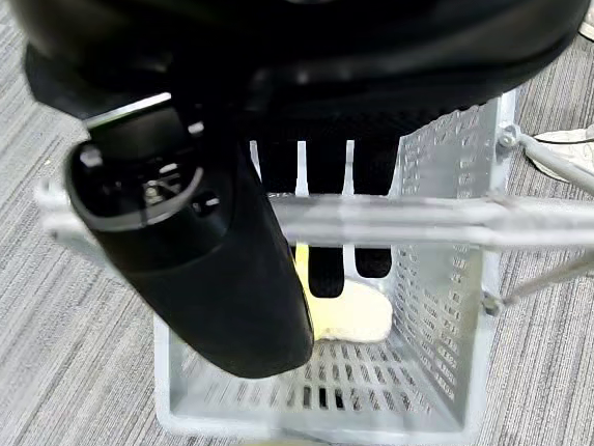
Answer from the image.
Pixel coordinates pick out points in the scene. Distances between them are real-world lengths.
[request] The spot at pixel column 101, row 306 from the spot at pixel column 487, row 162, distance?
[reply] Roughly 725mm.
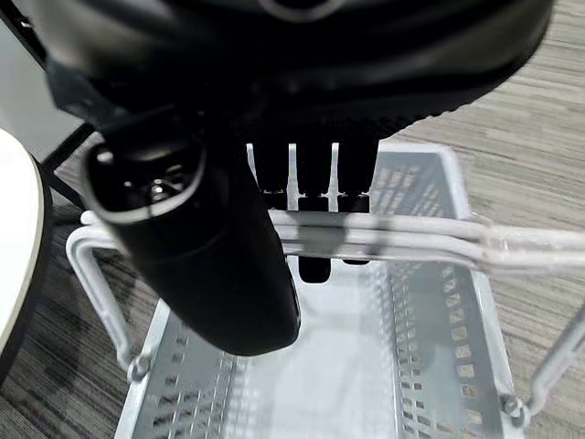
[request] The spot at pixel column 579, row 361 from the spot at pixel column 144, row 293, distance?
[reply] Roughly 982mm.
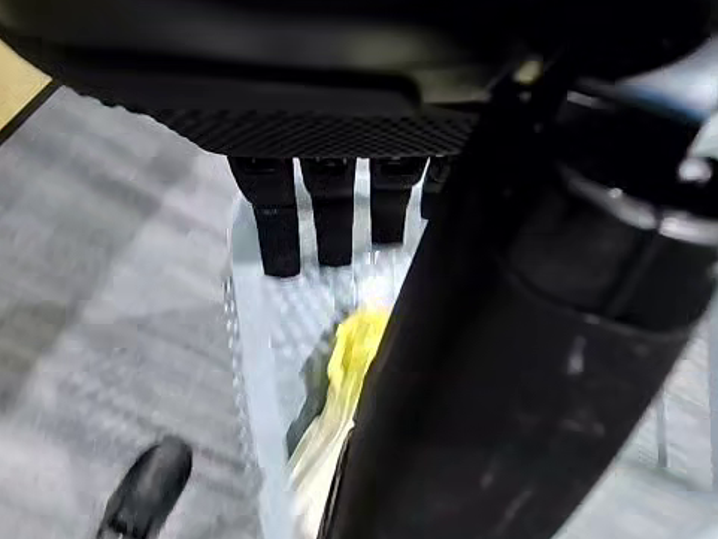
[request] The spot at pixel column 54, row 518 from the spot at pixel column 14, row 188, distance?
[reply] Roughly 450mm.
